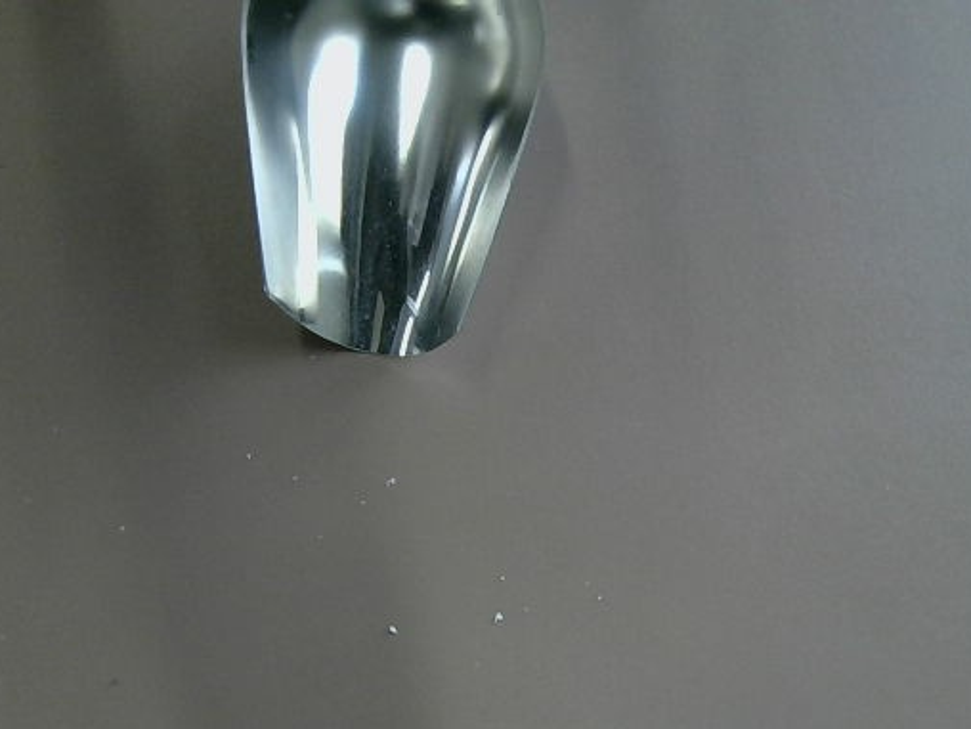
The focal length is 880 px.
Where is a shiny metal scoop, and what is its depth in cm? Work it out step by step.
Position in the image: (390, 106)
Opposite edges: (255, 177), (511, 177)
Size in the image = 511 - 255 = 256 px
Physical size ≈ 8.5 cm
Depth = focal length * physical size / size in the image = 880 * 8.5 / 256 = 29.2 cm
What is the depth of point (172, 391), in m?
0.325
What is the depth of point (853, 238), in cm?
32.3
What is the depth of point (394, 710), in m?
0.330
